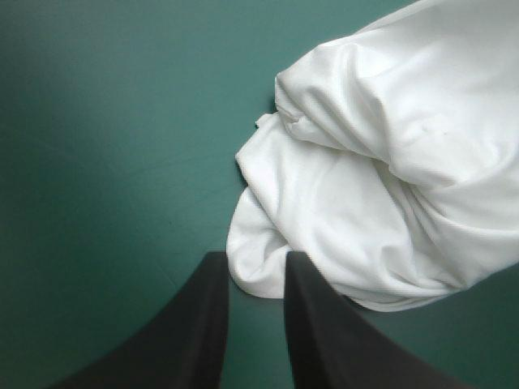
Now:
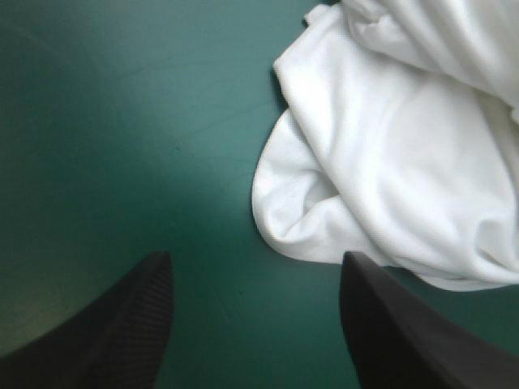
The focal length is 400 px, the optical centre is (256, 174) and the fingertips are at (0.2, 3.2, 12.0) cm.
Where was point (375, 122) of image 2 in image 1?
[307, 188]
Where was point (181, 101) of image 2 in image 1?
[171, 188]
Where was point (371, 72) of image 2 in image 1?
[302, 155]
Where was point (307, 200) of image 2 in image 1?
[266, 250]
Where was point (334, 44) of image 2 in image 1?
[276, 139]
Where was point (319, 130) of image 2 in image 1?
[270, 198]
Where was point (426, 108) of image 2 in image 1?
[341, 174]
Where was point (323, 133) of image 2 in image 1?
[273, 200]
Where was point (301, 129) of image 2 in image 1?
[258, 199]
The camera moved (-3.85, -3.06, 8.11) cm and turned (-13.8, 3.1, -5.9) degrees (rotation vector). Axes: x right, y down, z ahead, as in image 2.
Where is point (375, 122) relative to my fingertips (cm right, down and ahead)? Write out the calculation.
Match in image 1: (307, 188)
Lens distortion: small
Corrected for the turn = (307, 188) rotated by (13.8, -3.1, 5.9) degrees = (289, 95)
Disparity in x = 289 - 375 = -86 px
Pixels from centre = 289 - 256 = 33 px
Depth = (focal length · move right - pixels from centre · move ahead) / disparity = (400 · (-3.85) - 33 · 8.11) / (-86) = (-1540 - 267.63) / (-86) = -1807.63 / (-86) = 21.0 cm
Right of the camera = (x - centre x) · depth / focal length = (375 - 256) · 21.0 / 400 = 6.2 cm
Down from the camera = (y - centre y) · depth / focal length = (122 - 174) · 21.0 / 400 = -2.7 cm
Offset = (right, down, depth) - fingertips = (6.2, -2.7, 21.0) - (0.2, 3.2, 12.0) = (6.0, -5.9, 9.0) cm
Would closing now pinch that exact spot? no
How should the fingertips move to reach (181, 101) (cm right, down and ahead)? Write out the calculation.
Match in image 1: (171, 188)
Lens distortion: small
Corrected for the turn = (171, 188) rotated by (13.8, -3.1, 5.9) degrees = (150, 80)
Disparity in x = 150 - 181 = -31 px
Pixels from centre = 150 - 256 = -106 px
Depth = (focal length · move right - pixels from centre · move ahead) / disparity = (400 · (-3.85) - (-106) · 8.11) / (-31) = (-1540 - (-859.66)) / (-31) = -680.34 / (-31) = 21.9 cm
Right of the camera = (x - centre x) · depth / focal length = (181 - 256) · 21.9 / 400 = -4.1 cm
Down from the camera = (y - centre y) · depth / focal length = (101 - 174) · 21.9 / 400 = -4.0 cm
Offset = (right, down, depth) - fingertips = (-4.1, -4.0, 21.9) - (0.2, 3.2, 12.0) = (-4.3, -7.2, 9.9) cm
Would closing now pinch that exact spot? no
